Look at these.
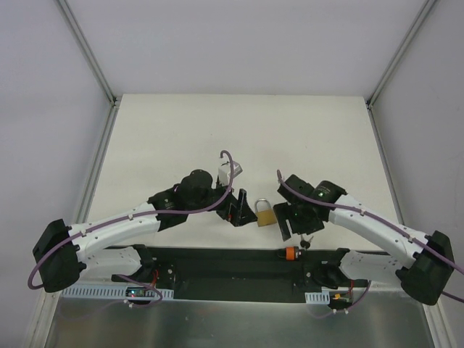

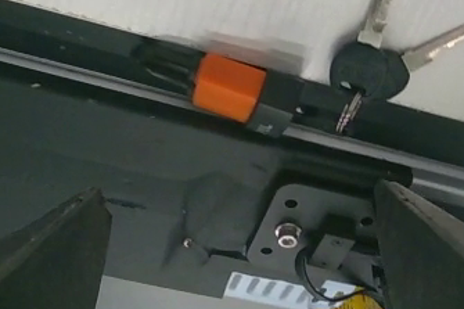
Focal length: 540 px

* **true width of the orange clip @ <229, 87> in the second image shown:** 3 cm
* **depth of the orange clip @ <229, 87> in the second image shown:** 21 cm
